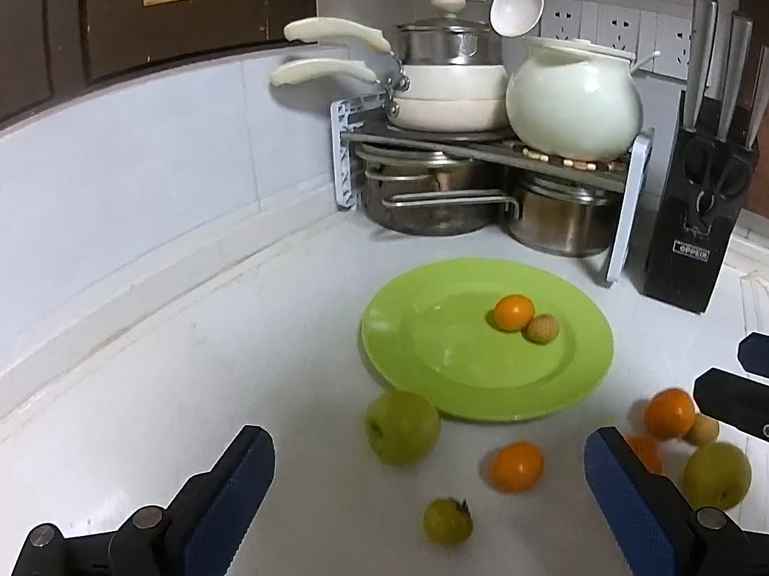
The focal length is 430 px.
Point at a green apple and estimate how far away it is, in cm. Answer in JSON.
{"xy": [401, 420], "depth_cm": 25.3}
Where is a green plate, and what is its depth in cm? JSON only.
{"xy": [428, 336], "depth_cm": 37.9}
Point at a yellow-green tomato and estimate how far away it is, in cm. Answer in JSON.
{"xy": [447, 521], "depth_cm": 21.8}
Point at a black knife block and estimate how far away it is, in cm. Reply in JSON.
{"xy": [685, 253], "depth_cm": 39.7}
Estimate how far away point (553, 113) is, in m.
0.38
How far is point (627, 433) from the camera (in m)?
0.29
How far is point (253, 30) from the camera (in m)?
0.45
